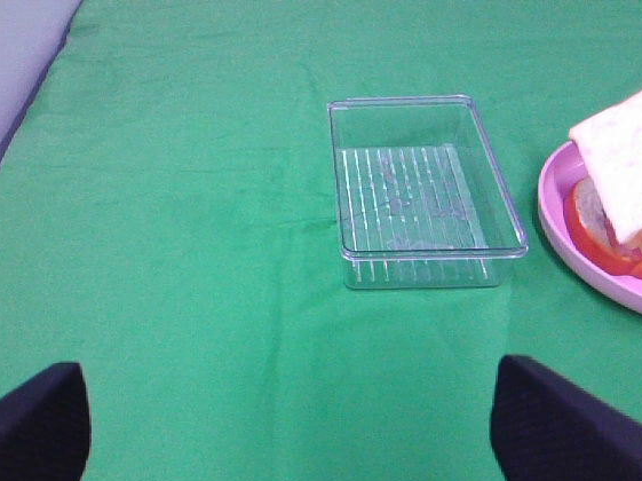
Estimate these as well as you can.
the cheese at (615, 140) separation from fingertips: 0.413 metres
